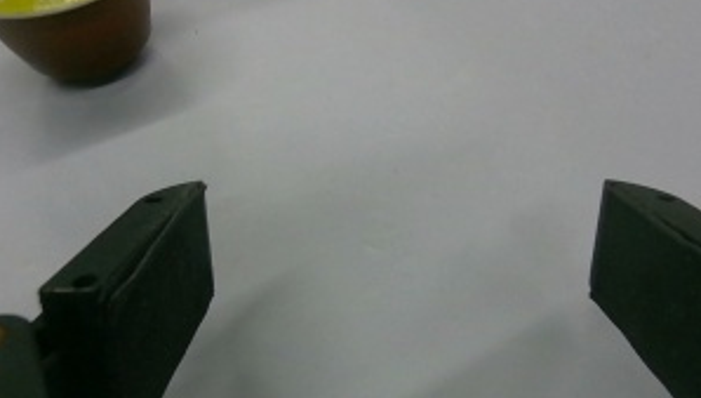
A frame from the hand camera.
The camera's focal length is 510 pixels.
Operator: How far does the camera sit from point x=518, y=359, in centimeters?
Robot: 10.7 cm
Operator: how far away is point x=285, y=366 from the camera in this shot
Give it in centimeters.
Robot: 10.7 cm
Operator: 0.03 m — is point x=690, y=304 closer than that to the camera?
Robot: No
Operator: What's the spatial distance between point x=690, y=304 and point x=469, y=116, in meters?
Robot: 0.086 m
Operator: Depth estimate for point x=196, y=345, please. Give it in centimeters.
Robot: 11.0 cm
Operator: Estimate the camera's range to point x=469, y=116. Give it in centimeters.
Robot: 14.7 cm
